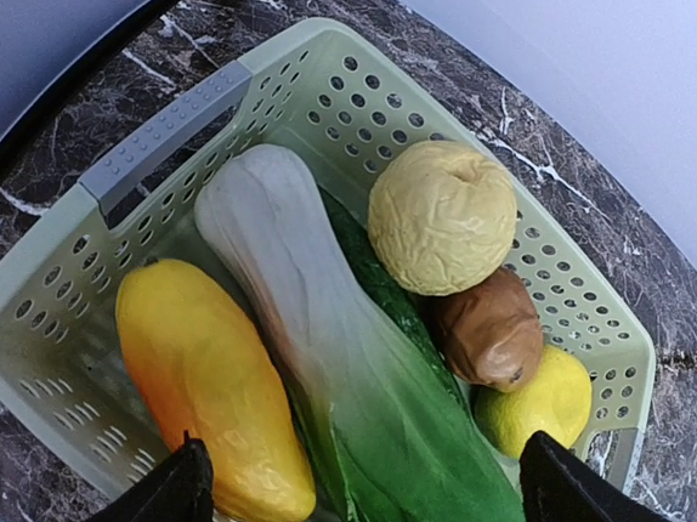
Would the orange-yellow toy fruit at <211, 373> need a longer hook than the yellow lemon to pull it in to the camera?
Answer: No.
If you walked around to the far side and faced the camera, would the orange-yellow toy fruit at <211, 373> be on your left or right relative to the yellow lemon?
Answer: Right.
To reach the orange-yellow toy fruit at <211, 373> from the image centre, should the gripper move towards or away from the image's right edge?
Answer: Away from.
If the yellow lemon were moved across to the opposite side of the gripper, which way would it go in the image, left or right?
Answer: Left.
